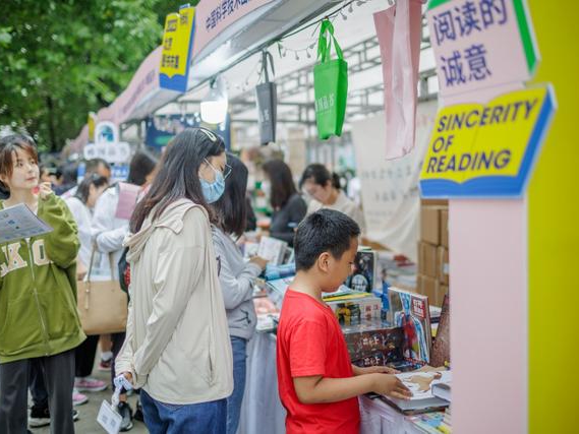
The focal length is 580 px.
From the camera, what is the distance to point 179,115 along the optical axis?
8.05 m

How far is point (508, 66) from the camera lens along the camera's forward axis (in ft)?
4.48

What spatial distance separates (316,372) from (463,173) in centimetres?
87

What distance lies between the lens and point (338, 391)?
1.99 meters

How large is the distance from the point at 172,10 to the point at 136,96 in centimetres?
874

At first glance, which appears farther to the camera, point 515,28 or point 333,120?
point 333,120

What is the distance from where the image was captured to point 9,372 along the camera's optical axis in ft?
10.3

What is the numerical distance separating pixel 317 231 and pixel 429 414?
0.78m

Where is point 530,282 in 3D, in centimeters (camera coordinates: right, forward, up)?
(57, 135, -15)

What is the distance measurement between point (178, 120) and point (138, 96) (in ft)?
5.17

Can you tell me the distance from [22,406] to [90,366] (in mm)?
1937

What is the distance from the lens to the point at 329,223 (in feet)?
7.06

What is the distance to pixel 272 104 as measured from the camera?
3.82 m

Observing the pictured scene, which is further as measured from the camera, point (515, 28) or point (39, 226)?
point (39, 226)

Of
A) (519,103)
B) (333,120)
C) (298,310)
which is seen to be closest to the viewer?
(519,103)

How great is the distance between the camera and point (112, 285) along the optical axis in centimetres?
424

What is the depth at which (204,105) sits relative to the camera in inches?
185

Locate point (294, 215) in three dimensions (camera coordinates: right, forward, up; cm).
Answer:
(5, 560, 1)

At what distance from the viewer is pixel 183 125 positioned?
24.9ft

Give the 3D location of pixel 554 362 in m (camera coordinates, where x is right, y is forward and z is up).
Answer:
(0.65, 1.41, -0.36)

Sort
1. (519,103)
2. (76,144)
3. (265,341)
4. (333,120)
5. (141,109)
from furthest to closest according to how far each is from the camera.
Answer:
(76,144)
(141,109)
(265,341)
(333,120)
(519,103)

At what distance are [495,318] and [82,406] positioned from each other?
417 cm

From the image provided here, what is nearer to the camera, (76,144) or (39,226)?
(39,226)
